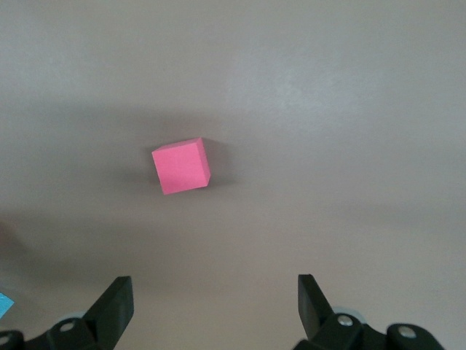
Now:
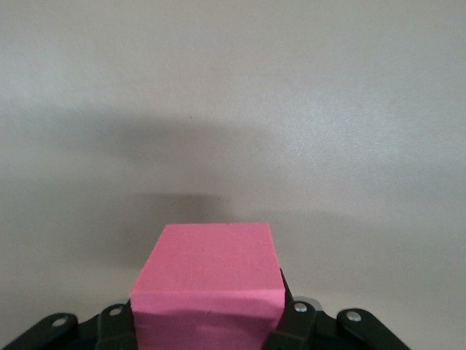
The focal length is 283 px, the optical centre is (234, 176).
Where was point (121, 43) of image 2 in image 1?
[120, 23]
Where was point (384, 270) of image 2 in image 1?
[287, 161]
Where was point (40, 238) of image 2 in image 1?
[77, 149]
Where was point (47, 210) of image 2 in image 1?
[80, 130]
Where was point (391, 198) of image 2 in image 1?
[288, 115]
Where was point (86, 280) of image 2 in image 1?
[106, 175]
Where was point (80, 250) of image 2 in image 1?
[102, 155]
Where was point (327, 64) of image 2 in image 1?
[244, 33]
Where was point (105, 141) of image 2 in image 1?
[114, 85]
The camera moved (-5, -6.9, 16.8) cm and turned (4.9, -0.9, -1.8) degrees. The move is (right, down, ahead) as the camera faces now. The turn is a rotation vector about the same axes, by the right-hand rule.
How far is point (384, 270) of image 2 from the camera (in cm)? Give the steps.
Match in image 1: (287, 161)
Lens distortion: small
Corrected for the turn = (287, 161) rotated by (-4.9, 0.9, 1.8) degrees = (292, 187)
Parallax in x = 292 − 384 = -92 px
Pixels from centre = 292 − 234 = 58 px
Depth = (focal length × move right − pixels from centre × move ahead) ÷ parallax = (283 × (-5) − 58 × 16.8) ÷ (-92) = (-1415 − 974.4) ÷ (-92) = -2389.4 ÷ (-92) = 26.0 cm
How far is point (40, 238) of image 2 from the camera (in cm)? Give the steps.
Match in image 1: (77, 149)
Lens distortion: small
Corrected for the turn = (77, 149) rotated by (-4.9, 0.9, 1.8) degrees = (84, 169)
Parallax in y = 169 − 238 = -69 px
Pixels from centre = 169 − 176 = -7 px
Depth = (focal length × move down − pixels from centre × move ahead) ÷ parallax = (283 × (-6.9) − (-7) × 16.8) ÷ (-69) = (-1952.7 − (-117.6)) ÷ (-69) = -1835.1 ÷ (-69) = 26.6 cm
